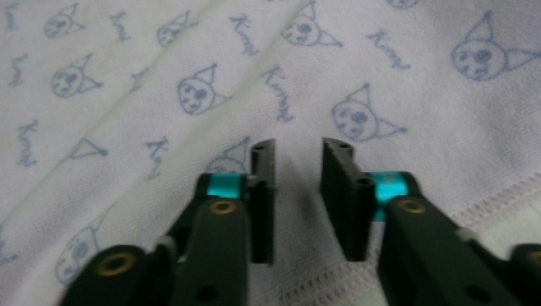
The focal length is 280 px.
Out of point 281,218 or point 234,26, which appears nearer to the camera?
point 281,218

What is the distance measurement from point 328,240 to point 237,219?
0.137 feet

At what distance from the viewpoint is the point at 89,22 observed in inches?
6.92

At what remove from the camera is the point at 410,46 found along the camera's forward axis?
5.45 inches

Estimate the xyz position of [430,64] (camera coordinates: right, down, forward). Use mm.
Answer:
(77, -43, 133)

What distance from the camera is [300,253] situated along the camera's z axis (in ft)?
0.31

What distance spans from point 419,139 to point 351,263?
6.2 centimetres

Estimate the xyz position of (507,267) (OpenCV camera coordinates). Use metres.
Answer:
(0.048, 0.023, 0.056)

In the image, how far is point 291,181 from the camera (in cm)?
10.4

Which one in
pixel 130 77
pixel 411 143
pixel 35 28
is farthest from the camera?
pixel 35 28

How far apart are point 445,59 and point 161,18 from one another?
6.27 inches

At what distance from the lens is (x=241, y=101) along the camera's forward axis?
13.4 centimetres

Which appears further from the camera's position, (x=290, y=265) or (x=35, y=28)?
(x=35, y=28)

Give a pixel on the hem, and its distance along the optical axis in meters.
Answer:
(500, 194), 0.104 meters

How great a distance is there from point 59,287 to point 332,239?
96 millimetres

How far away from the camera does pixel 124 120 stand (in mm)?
138

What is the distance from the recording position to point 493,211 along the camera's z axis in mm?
90

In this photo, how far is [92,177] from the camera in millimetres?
115
